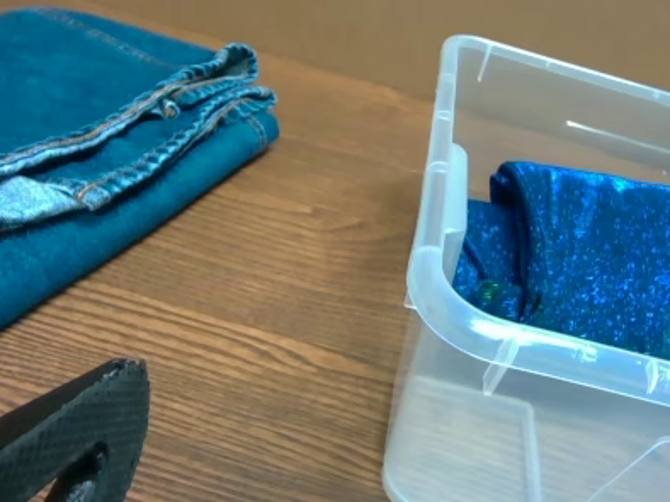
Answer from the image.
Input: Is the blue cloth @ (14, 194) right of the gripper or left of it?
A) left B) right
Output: A) left
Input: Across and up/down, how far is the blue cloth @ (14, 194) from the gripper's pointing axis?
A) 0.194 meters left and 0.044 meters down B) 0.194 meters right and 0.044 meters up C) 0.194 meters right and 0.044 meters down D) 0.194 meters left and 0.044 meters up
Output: A) 0.194 meters left and 0.044 meters down
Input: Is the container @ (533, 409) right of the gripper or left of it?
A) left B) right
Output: B) right
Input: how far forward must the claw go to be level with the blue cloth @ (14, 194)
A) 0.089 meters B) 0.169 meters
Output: B) 0.169 meters
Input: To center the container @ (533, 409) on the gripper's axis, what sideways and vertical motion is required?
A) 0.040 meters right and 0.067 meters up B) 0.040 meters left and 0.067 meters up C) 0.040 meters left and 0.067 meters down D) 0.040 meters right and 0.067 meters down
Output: D) 0.040 meters right and 0.067 meters down
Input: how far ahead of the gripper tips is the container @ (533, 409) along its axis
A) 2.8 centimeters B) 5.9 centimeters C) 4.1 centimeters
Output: B) 5.9 centimeters
